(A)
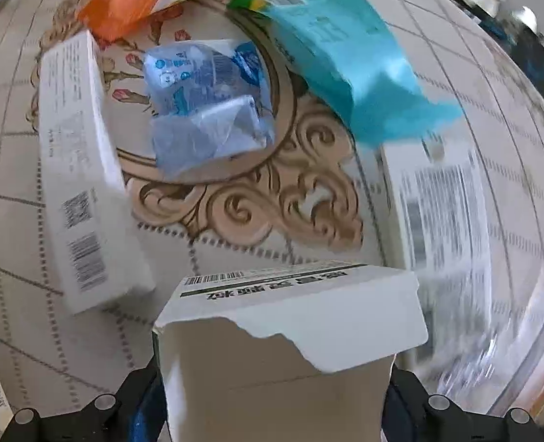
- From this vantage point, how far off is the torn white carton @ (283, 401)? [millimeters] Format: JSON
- {"value_mm": 76}
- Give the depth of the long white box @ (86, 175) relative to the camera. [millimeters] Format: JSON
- {"value_mm": 156}
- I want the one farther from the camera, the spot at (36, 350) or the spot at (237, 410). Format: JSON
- {"value": "spot at (36, 350)"}
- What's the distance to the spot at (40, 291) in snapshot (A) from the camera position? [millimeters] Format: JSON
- {"value_mm": 145}
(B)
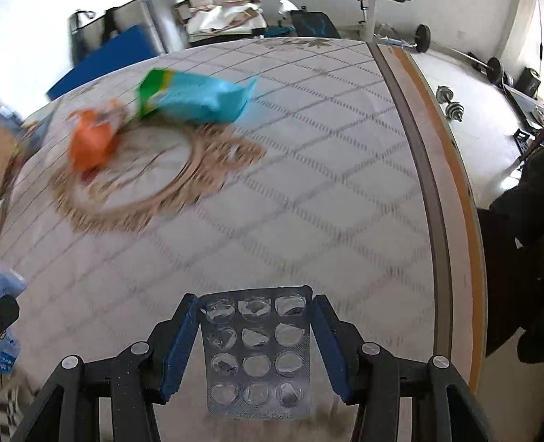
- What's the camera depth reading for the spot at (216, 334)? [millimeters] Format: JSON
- {"value_mm": 101}
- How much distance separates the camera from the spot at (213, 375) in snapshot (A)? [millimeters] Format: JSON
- {"value_mm": 73}
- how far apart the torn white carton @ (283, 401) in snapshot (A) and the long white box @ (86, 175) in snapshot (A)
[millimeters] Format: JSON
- {"value_mm": 162}
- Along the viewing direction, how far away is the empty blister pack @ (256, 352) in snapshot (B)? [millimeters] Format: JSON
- {"value_mm": 99}
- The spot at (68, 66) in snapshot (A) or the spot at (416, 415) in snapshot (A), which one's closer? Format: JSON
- {"value": "spot at (416, 415) in snapshot (A)"}
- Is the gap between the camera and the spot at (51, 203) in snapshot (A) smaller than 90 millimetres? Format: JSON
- {"value": false}
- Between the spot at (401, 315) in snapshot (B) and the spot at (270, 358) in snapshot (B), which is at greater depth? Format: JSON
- {"value": "spot at (401, 315) in snapshot (B)"}
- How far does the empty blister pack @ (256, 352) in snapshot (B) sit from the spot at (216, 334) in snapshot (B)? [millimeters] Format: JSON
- {"value_mm": 20}
